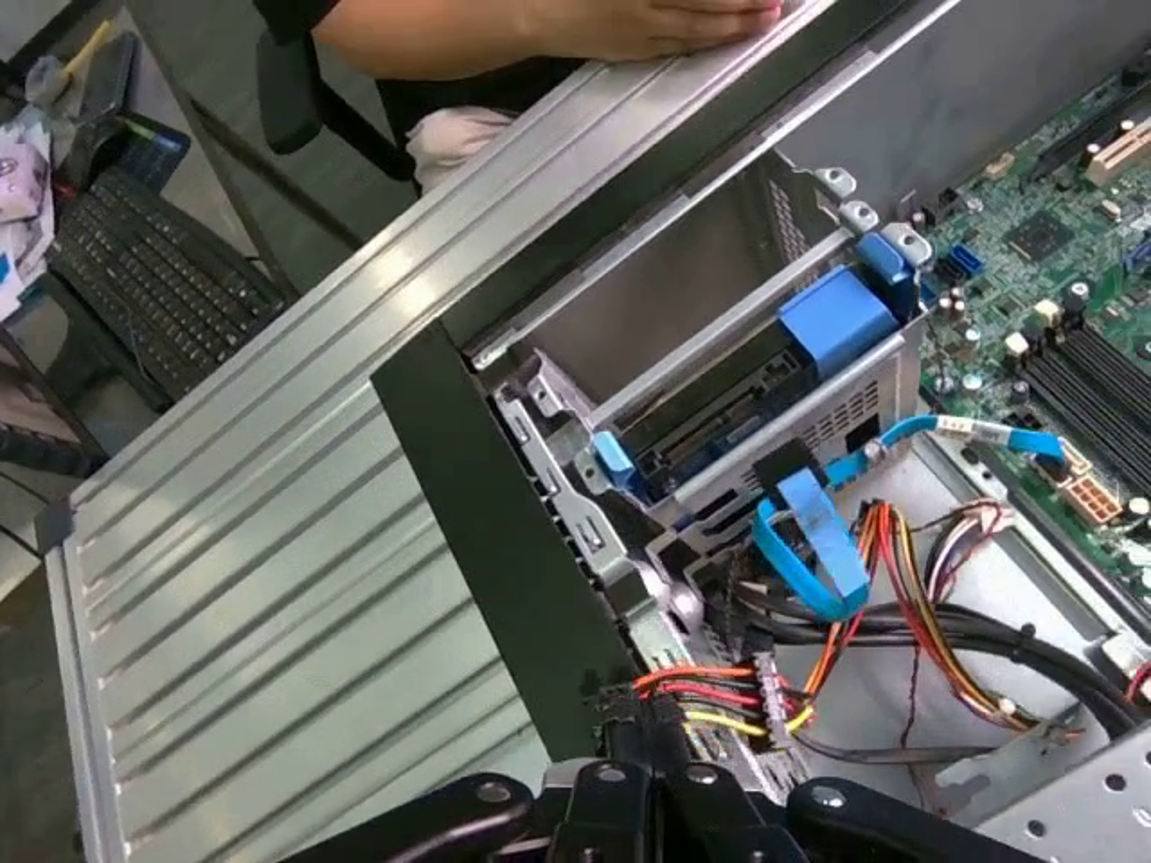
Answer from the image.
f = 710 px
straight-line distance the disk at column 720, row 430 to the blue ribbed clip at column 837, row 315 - 52 mm.
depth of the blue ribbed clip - 225 mm.
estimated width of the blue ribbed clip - 27 mm.
